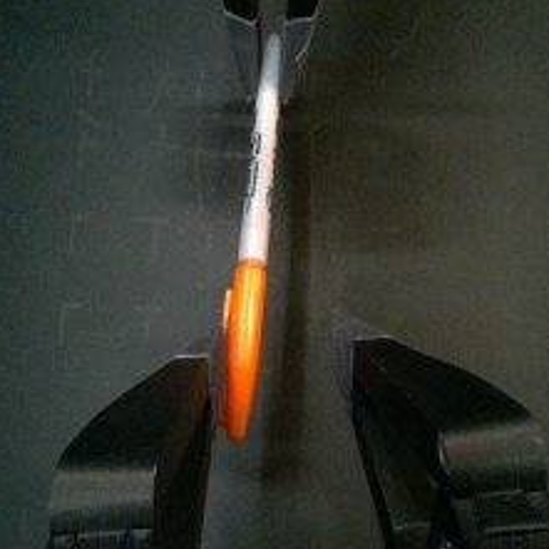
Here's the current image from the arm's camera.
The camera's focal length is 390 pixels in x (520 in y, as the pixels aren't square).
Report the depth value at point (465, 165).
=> Roughly 21 cm.
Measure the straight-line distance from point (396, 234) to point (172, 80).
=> Roughly 14 cm.
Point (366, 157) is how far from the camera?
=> Roughly 21 cm.
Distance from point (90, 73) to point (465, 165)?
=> Roughly 22 cm.
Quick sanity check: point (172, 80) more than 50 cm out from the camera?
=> No.
